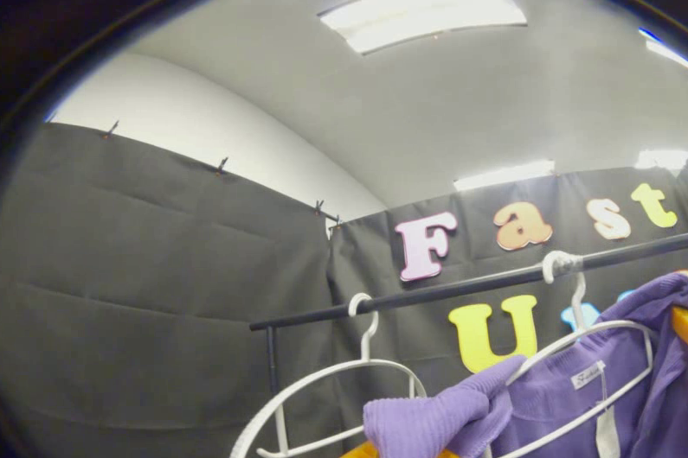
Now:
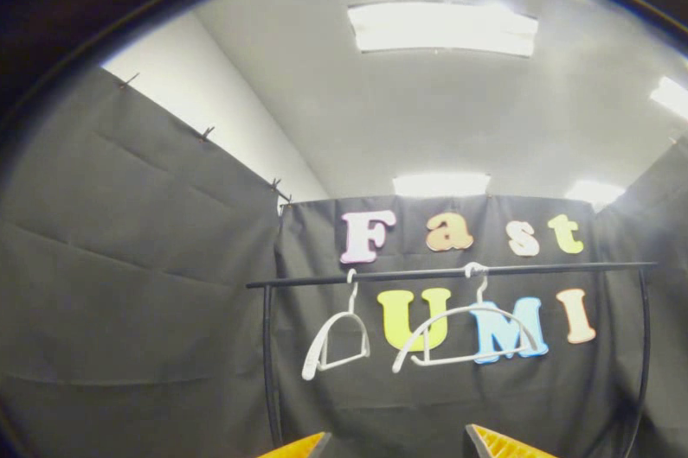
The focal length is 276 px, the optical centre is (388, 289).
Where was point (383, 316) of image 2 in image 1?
[458, 339]
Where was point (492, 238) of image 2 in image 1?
[574, 223]
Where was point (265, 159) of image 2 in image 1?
[303, 181]
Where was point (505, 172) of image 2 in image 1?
[561, 152]
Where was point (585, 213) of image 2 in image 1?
[665, 179]
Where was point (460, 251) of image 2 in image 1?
[540, 246]
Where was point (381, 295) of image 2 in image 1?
[453, 314]
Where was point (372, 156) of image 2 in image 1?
[425, 167]
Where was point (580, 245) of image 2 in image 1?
[672, 216]
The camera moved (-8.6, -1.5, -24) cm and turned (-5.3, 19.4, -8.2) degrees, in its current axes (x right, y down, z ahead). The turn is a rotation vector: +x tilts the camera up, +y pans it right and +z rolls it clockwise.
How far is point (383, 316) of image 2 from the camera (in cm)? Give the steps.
Match in image 1: (458, 339)
Lens distortion: too large to triangulate
Depth: about 123.8 cm
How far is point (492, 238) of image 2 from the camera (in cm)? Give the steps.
Match in image 1: (574, 223)
Lens distortion: too large to triangulate
Depth: about 130.7 cm
